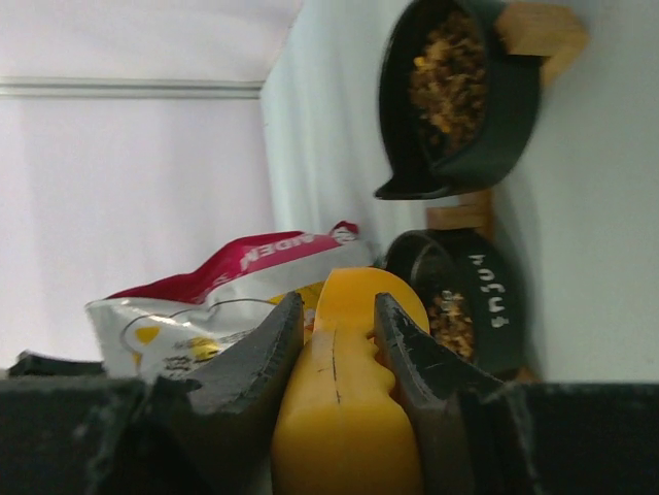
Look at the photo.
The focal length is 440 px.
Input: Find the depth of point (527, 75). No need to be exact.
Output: 9 in
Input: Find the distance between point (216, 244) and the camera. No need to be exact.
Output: 37 in
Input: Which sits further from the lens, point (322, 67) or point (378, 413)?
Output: point (322, 67)
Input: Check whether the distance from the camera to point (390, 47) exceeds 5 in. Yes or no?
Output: yes
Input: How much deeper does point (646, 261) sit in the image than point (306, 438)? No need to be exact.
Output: 6 in
